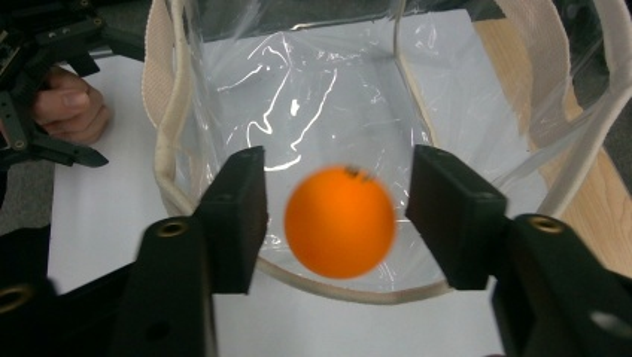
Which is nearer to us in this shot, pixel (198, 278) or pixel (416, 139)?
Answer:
Pixel (198, 278)
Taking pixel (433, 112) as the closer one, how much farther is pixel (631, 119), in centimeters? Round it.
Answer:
80 centimetres
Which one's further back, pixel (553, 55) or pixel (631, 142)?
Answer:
Pixel (631, 142)
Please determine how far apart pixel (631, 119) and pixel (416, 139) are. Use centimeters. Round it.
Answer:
131 centimetres
